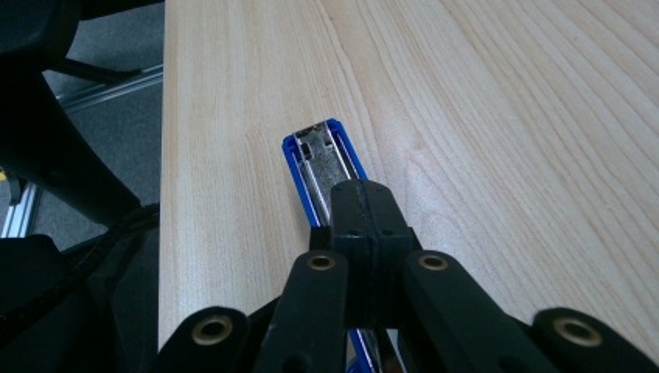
- What's the camera's distance to the surface at (x=233, y=86)?
- 205 mm
- Kindly provide the distance between the surface at (x=216, y=58) and the surface at (x=233, y=86).
- 32 mm
- Say the depth of the surface at (x=359, y=156).
- 166 mm
- How far away does the surface at (x=61, y=39) sit from the point where this was shot?
- 212 mm
